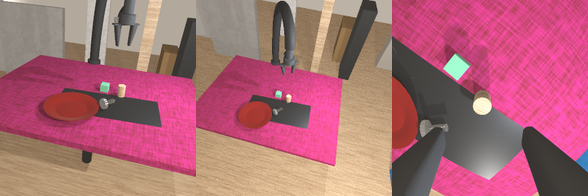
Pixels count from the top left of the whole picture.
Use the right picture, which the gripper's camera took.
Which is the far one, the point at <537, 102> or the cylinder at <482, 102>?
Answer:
point at <537, 102>
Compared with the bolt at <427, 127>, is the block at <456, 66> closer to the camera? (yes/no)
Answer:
yes
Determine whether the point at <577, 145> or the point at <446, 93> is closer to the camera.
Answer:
point at <446, 93>
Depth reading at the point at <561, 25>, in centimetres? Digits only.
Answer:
29.6
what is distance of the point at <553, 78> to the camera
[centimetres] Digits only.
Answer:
33.6
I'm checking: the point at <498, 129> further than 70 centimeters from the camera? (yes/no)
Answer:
no
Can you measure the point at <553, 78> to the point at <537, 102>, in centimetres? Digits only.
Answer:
6.9
